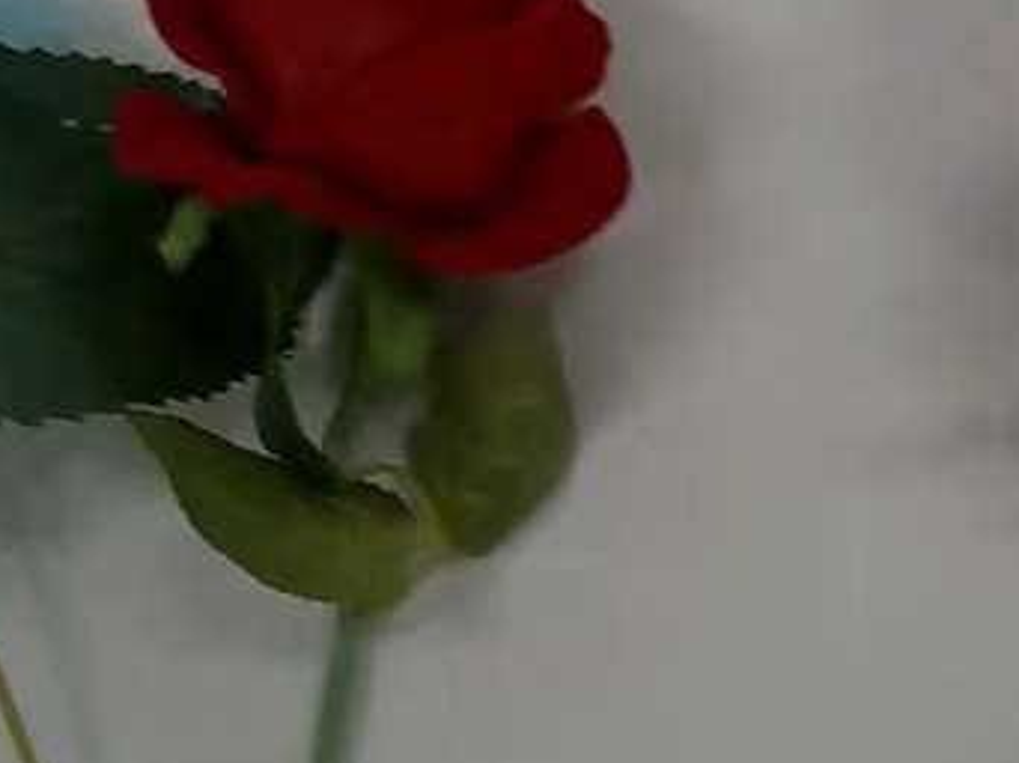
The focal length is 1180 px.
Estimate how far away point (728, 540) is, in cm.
22.2
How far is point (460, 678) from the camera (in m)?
0.234
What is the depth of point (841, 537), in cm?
21.6
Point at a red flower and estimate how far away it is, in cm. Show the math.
Position in the image: (427, 49)
Opposite edges: (177, 53), (609, 53)
Apparent size = 609 - 177 = 432 px
True size ≈ 7.5 cm
Depth = focal length * true size / apparent size = 1180 * 7.5 / 432 = 20.5 cm
